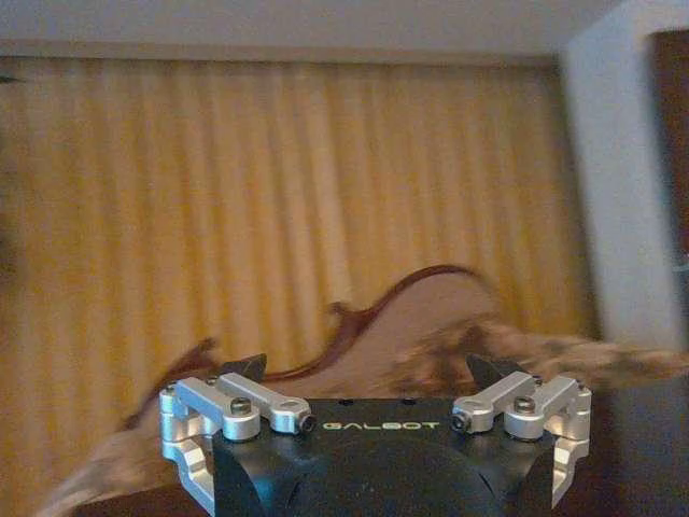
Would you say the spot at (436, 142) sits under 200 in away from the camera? Yes.
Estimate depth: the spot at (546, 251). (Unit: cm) 233.9 cm.
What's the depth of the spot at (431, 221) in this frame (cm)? 221.2 cm.
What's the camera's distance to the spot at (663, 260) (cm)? 170.5 cm.
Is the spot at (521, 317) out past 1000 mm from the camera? Yes.
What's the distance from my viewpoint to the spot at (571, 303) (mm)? 2346 mm.
